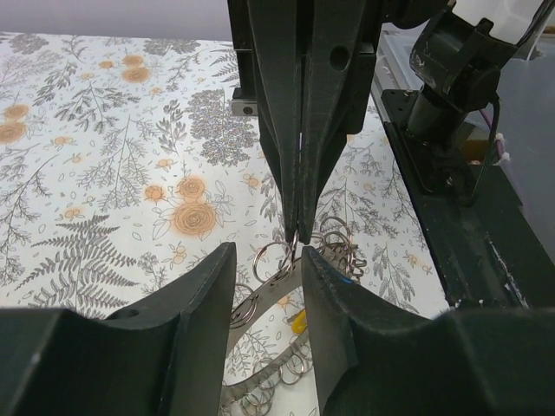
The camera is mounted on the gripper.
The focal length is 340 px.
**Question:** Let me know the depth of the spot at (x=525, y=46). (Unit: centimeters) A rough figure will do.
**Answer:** approx. 60 cm

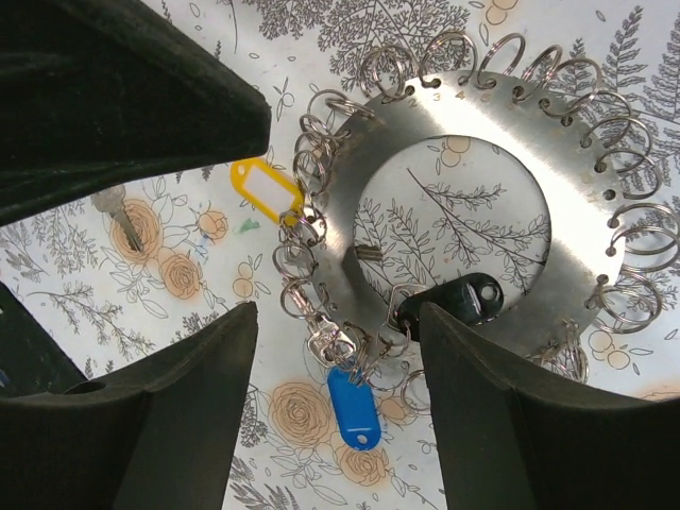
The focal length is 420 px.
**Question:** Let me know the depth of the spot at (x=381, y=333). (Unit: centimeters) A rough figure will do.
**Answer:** approx. 20 cm

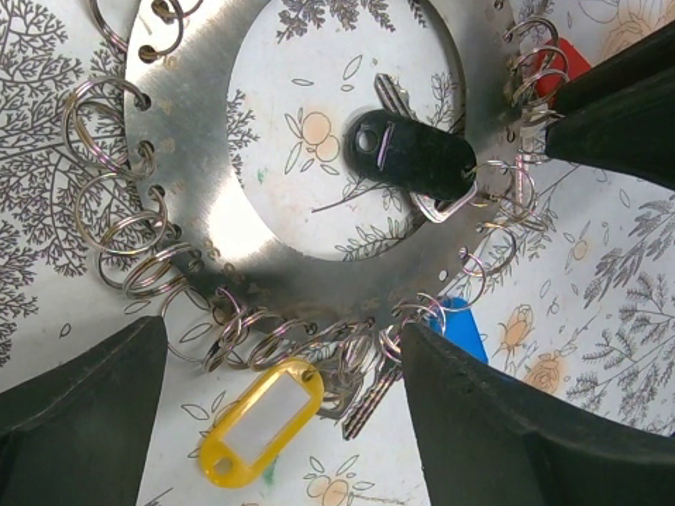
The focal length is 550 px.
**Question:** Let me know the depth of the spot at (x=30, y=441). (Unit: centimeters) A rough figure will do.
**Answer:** approx. 7 cm

